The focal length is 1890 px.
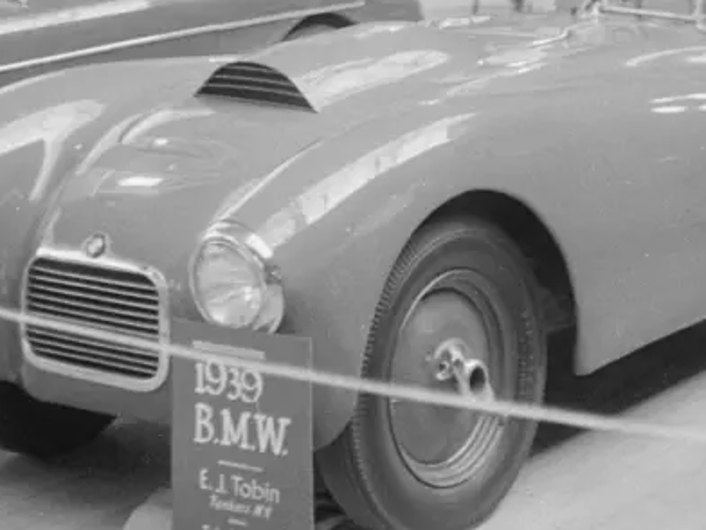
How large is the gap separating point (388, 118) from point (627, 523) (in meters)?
0.99

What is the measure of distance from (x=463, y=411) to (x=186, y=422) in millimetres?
979

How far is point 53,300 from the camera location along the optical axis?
12.9ft

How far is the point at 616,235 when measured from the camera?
4.13 meters

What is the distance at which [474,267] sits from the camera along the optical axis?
388 centimetres

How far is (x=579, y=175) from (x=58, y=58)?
2623mm

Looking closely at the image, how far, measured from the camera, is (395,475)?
3.74 m

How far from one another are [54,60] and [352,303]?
2906 millimetres

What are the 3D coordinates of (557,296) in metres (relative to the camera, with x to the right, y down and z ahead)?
(0.45, 0.07, 4.16)

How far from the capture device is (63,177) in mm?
4153

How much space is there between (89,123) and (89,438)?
33.0 inches

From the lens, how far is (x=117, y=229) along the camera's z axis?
3845 millimetres

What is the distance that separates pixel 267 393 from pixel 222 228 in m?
0.60

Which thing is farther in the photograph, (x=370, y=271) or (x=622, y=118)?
(x=622, y=118)

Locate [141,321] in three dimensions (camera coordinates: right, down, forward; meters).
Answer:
(-0.42, 0.11, 3.78)

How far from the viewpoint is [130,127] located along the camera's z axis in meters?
4.19

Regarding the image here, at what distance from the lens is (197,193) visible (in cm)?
382

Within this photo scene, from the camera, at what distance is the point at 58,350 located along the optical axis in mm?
3900

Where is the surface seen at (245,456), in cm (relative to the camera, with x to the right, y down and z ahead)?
(-17, 31, 304)
